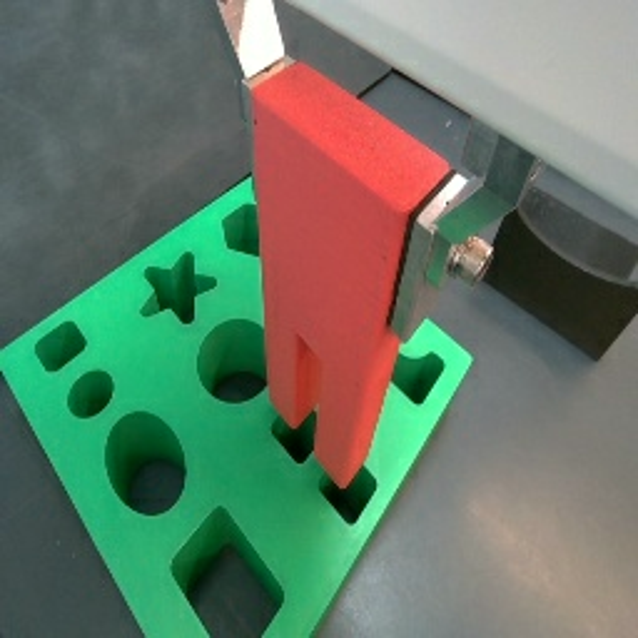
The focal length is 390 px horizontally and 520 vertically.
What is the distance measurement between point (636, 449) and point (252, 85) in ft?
1.171

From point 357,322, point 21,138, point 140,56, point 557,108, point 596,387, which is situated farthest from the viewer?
point 140,56

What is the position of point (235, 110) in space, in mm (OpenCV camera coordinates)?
(-84, -174, 428)

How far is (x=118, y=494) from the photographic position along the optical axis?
234mm

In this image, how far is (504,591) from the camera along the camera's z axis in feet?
0.814

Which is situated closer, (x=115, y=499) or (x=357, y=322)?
(x=357, y=322)

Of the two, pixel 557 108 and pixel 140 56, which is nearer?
pixel 557 108

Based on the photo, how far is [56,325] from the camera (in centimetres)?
26.5

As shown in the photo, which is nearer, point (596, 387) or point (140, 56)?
point (596, 387)

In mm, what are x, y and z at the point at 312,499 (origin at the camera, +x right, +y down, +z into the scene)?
(1, 75, 219)

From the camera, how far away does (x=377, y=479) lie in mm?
228

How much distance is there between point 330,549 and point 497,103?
18.4cm

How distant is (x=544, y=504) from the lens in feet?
0.915

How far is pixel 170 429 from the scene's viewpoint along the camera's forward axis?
23.6 cm

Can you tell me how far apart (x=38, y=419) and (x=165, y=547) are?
0.101 metres

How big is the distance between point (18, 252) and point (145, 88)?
0.158 meters

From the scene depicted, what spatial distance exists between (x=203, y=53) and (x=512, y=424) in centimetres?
39.6

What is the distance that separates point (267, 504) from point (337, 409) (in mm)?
71

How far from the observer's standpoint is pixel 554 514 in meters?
0.276

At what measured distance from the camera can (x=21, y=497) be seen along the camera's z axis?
0.834ft

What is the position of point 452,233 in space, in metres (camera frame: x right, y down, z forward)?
(0.036, -0.017, 0.100)

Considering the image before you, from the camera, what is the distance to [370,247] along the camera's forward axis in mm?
115

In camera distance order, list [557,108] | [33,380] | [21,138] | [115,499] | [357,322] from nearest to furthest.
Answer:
1. [557,108]
2. [357,322]
3. [115,499]
4. [33,380]
5. [21,138]
